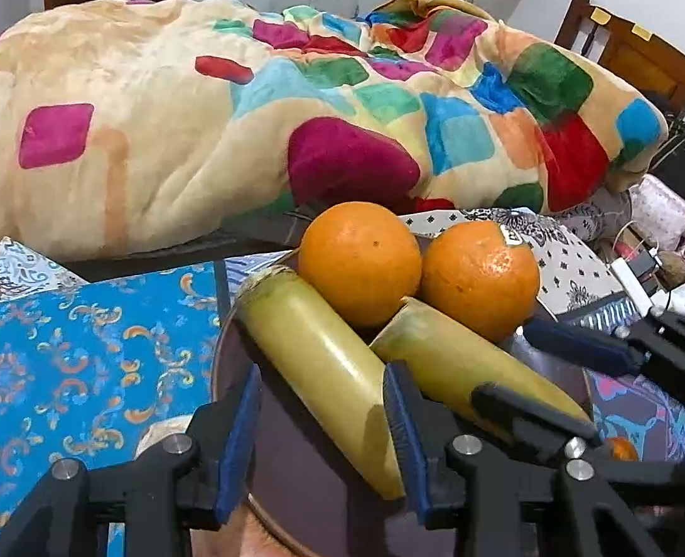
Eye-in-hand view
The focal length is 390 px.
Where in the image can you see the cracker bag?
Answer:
I'd need a view that shows the cracker bag, and this one doesn't.
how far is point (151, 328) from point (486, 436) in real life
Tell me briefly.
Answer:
Estimated: 17.0 cm.
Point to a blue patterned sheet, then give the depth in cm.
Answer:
(41, 372), 15.0 cm
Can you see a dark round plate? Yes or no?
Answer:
yes
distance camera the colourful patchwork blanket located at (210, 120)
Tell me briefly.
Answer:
Maybe 37.3 cm.
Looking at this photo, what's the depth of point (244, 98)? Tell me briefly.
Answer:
About 39.1 cm.
